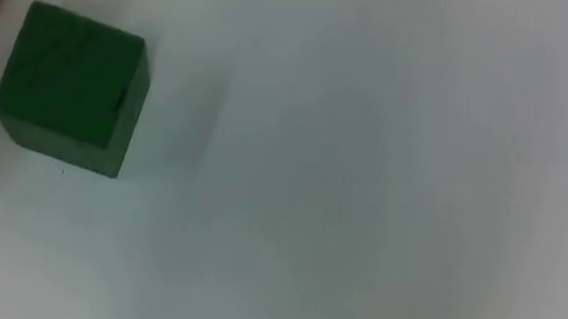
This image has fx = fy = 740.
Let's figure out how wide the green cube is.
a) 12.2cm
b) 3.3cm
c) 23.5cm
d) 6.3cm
d
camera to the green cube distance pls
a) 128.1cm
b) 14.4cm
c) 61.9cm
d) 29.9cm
d
